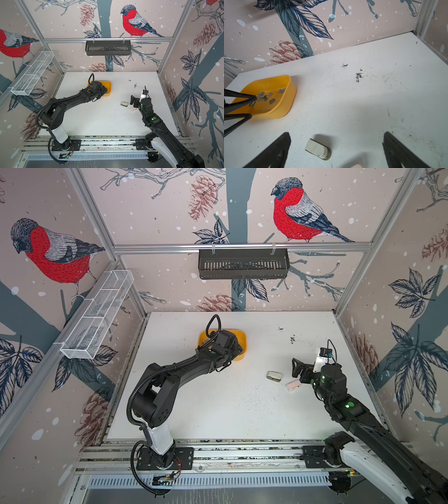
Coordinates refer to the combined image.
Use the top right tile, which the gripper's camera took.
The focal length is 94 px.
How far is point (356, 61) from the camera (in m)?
0.43
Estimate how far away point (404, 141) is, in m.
0.22
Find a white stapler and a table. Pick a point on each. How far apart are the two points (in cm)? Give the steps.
White stapler: at (318, 150), depth: about 21.7 cm
Table: at (377, 101), depth: about 29.0 cm
Offset across the image: about 18.9 cm
Depth offset = 29.0 - 21.7 = 7.3 cm
Distance = sqrt(offset across the image^2 + depth offset^2) = sqrt(18.9^2 + 7.3^2) = 20.3 cm
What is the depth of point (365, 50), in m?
0.46
